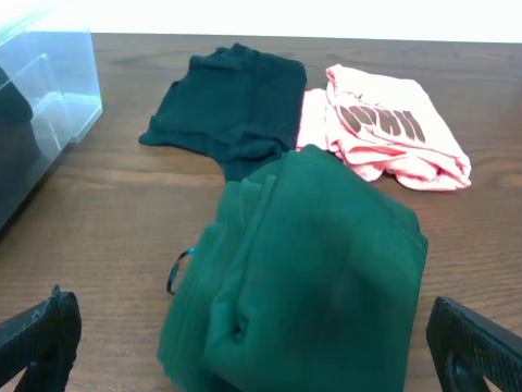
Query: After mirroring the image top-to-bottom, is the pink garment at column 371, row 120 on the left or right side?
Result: Right
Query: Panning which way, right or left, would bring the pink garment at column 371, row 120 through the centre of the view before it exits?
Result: Right
